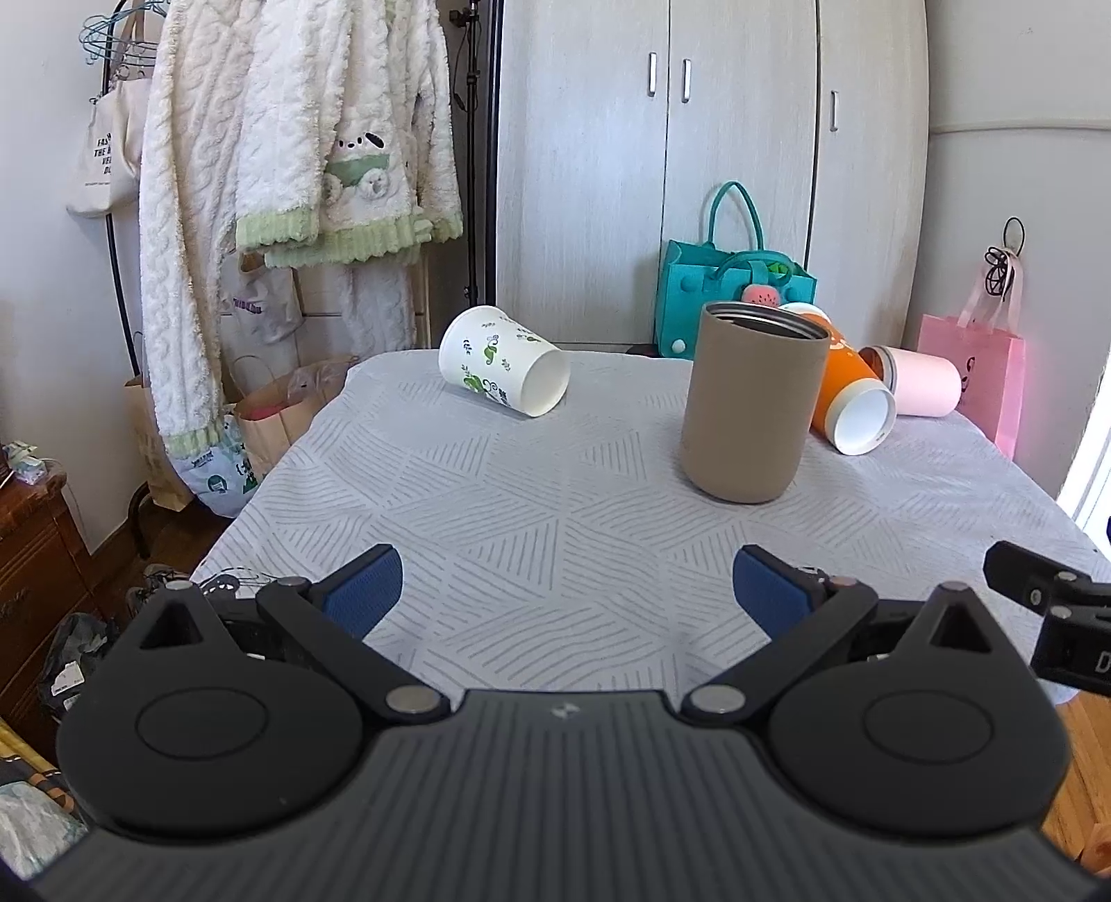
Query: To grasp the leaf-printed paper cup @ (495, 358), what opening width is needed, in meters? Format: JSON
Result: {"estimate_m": 0.058}
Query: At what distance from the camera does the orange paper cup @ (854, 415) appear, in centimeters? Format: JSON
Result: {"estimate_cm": 32.9}
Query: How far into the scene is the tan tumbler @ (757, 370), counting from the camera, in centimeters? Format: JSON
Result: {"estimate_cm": 24.6}
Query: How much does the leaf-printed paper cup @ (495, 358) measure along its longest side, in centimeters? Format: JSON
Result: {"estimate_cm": 9.8}
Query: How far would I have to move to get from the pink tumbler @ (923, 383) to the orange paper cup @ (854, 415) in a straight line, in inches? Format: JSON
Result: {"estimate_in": 5.5}
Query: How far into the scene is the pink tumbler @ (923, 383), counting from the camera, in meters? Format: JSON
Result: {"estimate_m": 0.388}
